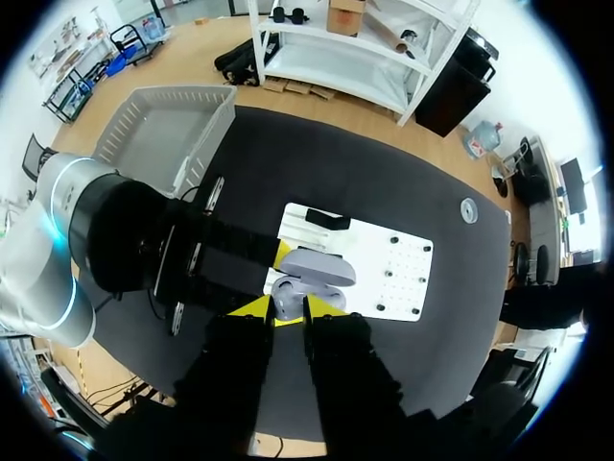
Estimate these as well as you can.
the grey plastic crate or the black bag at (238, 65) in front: grey plastic crate
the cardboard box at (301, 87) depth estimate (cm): 126.5
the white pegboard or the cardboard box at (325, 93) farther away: cardboard box
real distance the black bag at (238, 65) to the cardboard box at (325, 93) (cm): 71.2
